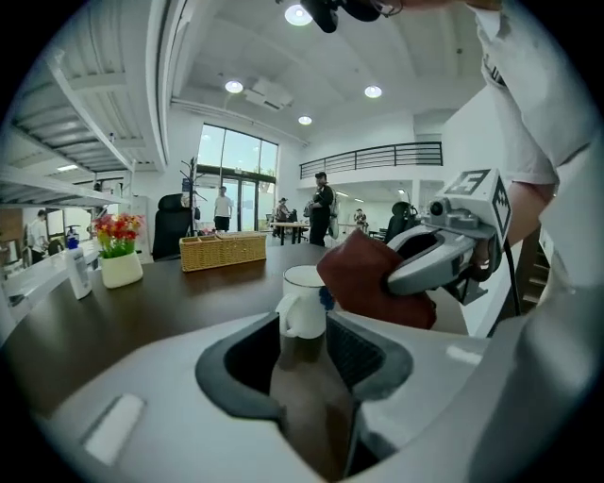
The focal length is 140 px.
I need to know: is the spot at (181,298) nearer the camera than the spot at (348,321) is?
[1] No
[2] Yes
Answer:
1
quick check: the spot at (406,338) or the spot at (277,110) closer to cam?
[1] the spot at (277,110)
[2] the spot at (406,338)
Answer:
2
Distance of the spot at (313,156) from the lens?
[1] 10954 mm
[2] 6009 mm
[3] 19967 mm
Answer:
2
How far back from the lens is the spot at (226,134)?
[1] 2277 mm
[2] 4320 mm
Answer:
2
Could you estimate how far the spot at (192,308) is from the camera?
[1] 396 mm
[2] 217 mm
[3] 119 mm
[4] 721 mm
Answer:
2
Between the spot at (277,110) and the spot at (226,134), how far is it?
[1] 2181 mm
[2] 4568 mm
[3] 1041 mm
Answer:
1
